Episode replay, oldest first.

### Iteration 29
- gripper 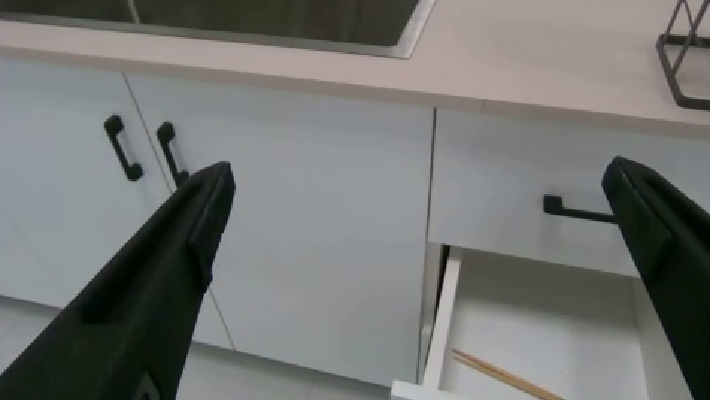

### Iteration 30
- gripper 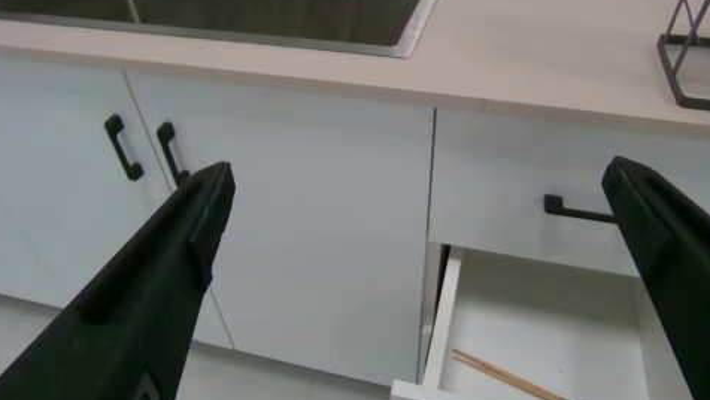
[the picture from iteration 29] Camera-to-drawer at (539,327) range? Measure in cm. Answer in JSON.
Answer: {"value_cm": 75.2}
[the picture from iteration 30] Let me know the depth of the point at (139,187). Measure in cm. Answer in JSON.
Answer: {"value_cm": 75.3}
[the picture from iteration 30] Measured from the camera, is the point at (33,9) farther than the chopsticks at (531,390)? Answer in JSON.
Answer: {"value": true}
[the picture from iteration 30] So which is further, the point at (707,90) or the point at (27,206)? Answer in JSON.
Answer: {"value": "point at (27,206)"}
